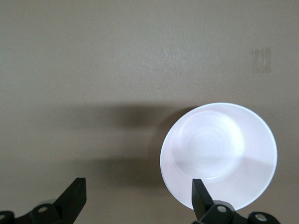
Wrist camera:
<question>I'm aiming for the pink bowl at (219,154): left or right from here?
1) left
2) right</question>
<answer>2</answer>
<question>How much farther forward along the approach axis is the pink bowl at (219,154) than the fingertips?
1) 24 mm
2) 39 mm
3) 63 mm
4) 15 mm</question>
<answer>3</answer>
